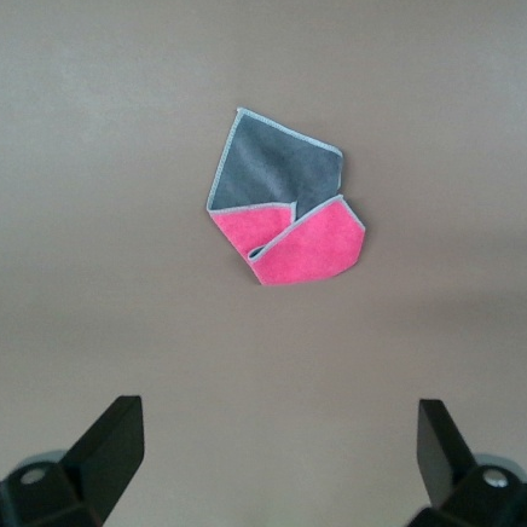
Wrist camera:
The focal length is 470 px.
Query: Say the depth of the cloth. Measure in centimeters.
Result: 55.6 centimeters
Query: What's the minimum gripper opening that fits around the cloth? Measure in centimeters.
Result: 18.8 centimeters
